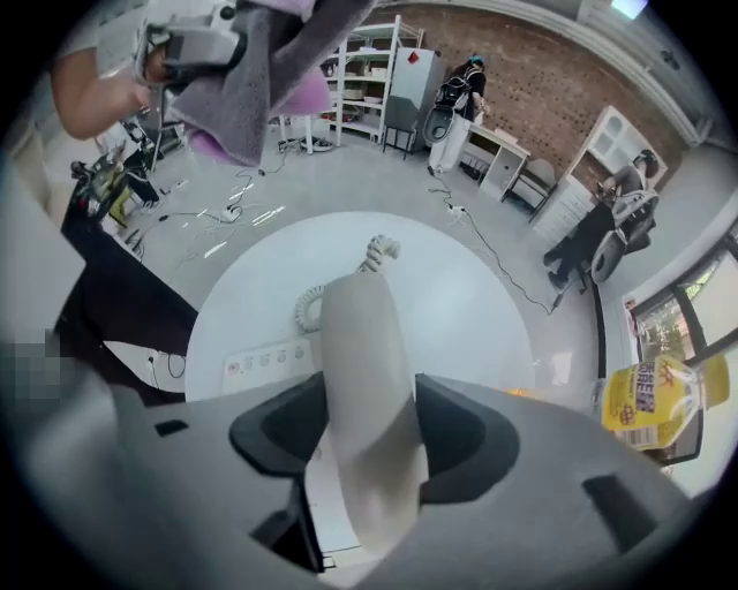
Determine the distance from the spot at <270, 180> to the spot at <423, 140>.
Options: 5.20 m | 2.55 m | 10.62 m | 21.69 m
2.55 m
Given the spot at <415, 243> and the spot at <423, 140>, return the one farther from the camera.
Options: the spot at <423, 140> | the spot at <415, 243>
the spot at <423, 140>
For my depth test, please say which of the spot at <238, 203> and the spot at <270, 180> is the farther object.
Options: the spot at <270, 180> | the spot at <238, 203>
the spot at <270, 180>
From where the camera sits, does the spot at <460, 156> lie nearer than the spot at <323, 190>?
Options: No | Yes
No
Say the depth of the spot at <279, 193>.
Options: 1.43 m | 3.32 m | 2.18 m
1.43 m
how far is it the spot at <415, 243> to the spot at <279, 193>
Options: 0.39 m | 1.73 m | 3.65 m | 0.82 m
1.73 m
